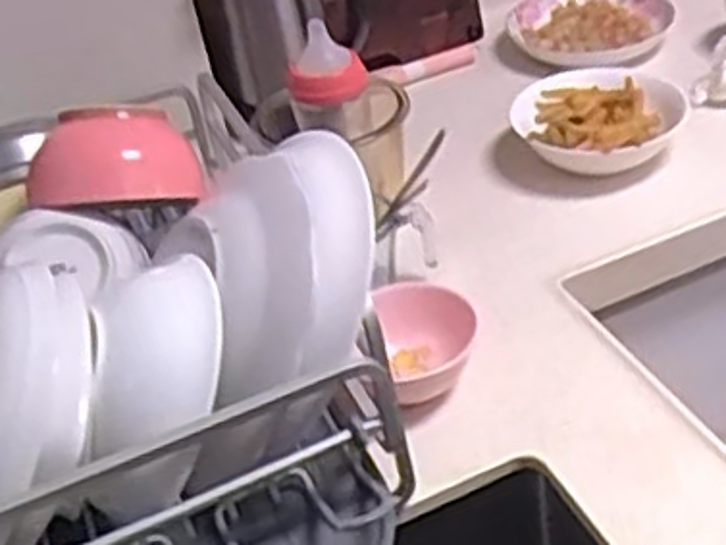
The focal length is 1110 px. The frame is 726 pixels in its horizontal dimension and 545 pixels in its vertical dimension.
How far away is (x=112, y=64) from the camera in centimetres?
96.2

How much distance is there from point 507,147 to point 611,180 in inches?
4.23

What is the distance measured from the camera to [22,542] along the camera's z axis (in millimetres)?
594

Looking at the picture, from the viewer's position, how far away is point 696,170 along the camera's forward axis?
2.992 feet

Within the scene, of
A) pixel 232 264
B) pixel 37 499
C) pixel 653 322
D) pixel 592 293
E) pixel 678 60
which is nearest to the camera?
pixel 37 499

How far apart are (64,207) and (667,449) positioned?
1.329 ft

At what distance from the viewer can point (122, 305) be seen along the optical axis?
2.075 ft

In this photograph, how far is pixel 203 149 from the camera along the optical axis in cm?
95.3

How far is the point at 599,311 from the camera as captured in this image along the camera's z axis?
2.859ft

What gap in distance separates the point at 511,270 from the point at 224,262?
29.7cm

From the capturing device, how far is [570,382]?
747 millimetres

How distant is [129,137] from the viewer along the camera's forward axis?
72.6cm

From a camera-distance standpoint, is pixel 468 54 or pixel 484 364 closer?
pixel 484 364

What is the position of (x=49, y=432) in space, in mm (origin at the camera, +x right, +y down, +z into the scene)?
(-170, 86, 636)

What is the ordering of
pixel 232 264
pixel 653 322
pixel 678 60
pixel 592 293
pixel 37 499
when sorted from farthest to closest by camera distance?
pixel 678 60, pixel 653 322, pixel 592 293, pixel 232 264, pixel 37 499

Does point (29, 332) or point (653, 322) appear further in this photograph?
point (653, 322)

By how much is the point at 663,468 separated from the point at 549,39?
23.24 inches

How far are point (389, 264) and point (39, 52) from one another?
34.8 cm

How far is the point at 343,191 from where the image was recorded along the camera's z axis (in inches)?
24.68

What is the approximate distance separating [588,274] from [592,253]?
0.73 inches

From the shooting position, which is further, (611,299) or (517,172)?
(517,172)

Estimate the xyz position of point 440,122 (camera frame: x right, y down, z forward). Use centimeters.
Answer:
(7.7, -14.9, 109.3)

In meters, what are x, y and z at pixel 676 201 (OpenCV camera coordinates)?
(0.254, -0.057, 0.877)
